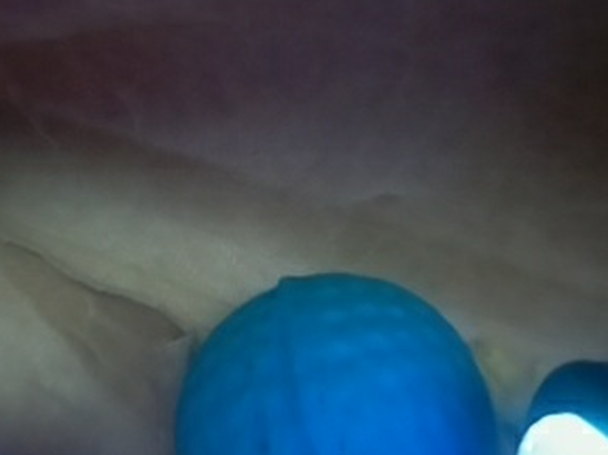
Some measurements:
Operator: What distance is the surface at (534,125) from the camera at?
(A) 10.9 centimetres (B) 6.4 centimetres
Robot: (A)
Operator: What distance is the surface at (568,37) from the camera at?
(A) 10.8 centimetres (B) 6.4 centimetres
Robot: (A)
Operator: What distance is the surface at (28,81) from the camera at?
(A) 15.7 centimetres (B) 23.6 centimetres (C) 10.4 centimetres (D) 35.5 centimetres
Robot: (C)
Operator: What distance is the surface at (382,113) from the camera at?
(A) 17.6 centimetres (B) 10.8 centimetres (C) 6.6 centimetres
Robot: (B)
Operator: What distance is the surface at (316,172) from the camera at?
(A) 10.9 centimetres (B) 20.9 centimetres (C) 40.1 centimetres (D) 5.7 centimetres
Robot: (A)
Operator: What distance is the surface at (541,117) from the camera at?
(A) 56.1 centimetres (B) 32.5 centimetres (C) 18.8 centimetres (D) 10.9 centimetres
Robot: (D)
